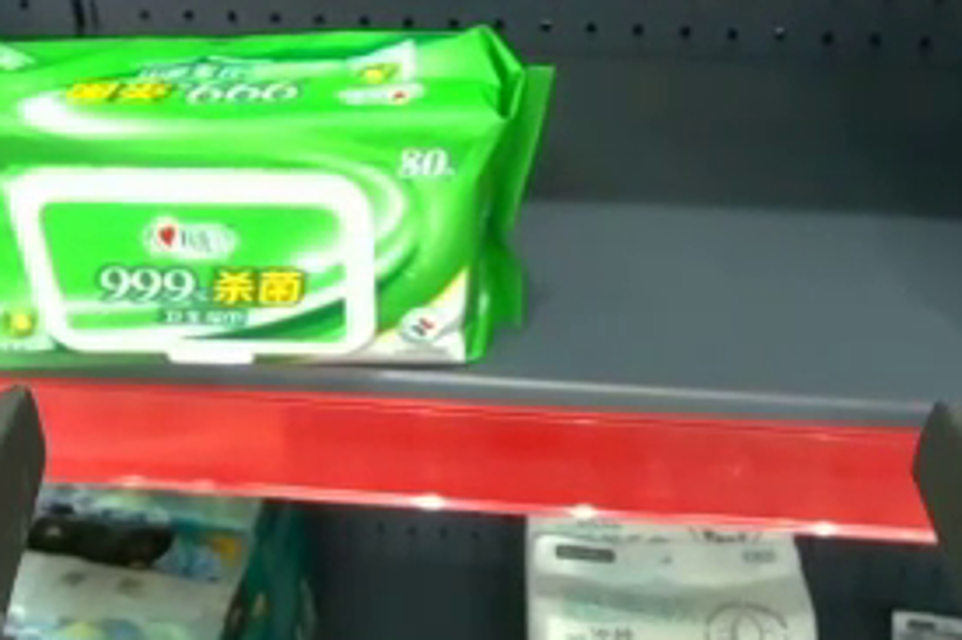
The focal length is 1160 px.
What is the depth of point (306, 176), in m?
0.346
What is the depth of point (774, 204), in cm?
49.7
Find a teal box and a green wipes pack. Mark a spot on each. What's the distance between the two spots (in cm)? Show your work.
Teal box: at (159, 610), depth: about 58.0 cm
Green wipes pack: at (197, 201), depth: about 34.8 cm
Gap across the image: about 15.9 cm
Depth gap = 58.0 - 34.8 = 23.2 cm
Distance = sqrt(gap across the image^2 + depth gap^2) = sqrt(15.9^2 + 23.2^2) = 28.1 cm
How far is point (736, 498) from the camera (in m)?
0.398
